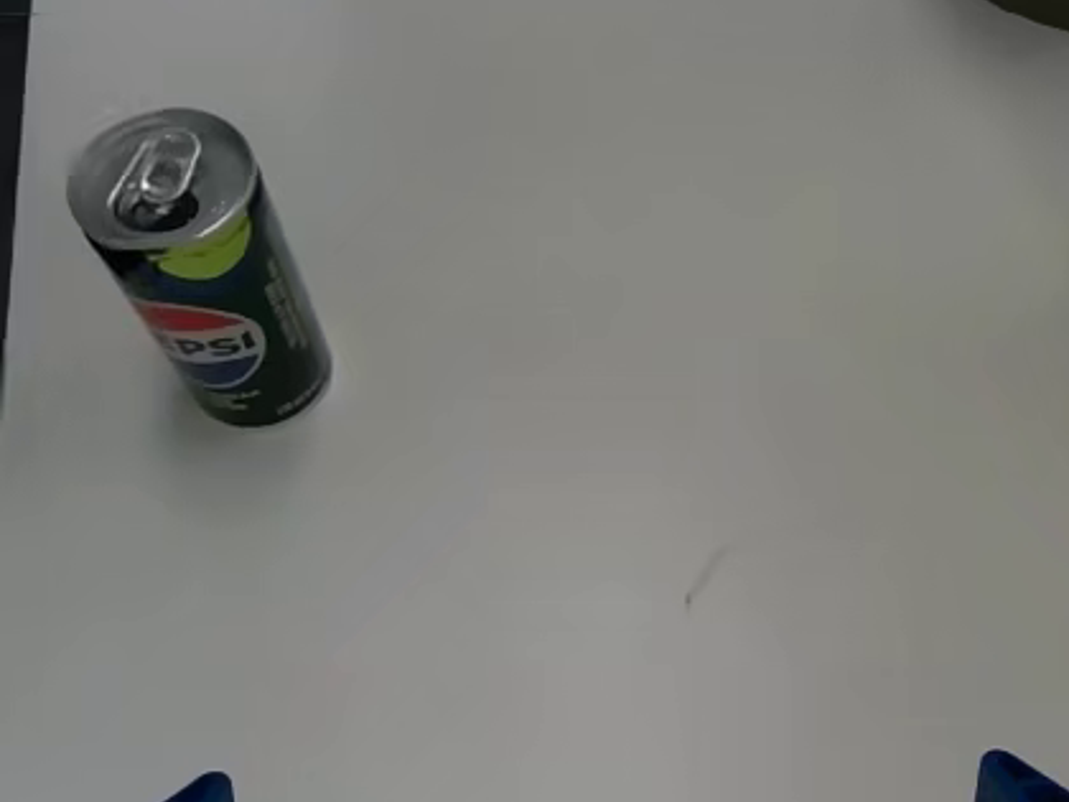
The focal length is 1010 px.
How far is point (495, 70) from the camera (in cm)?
43.8
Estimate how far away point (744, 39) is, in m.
0.45
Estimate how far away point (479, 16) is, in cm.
45.1
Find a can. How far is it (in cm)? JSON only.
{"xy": [189, 227], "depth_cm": 27.2}
